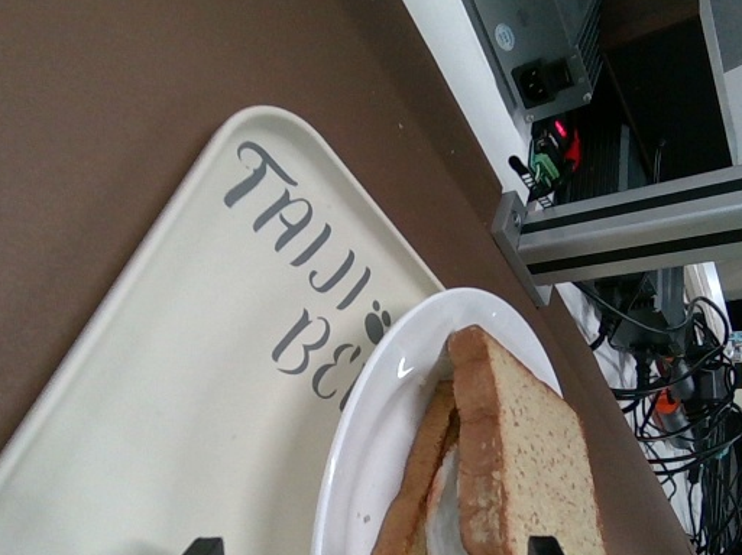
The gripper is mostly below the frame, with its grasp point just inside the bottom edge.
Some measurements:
how far left-right is the white plate at 394,390 relative to the hand
Answer in mm. -> Measured sideways from the fingers, the position of the white plate at 394,390 is 2 mm to the right.
How far ahead of the fingertips is the white plate at 394,390, measured along the gripper's pointing direction? Answer in mm. -> Counting only the direction the gripper points, the white plate at 394,390 is ahead of the jaw tips by 77 mm.
vertical gripper-frame offset to the white plate at 394,390? Answer in mm. -> In the end effector frame, the vertical misalignment between the approach axis and the white plate at 394,390 is 34 mm up.
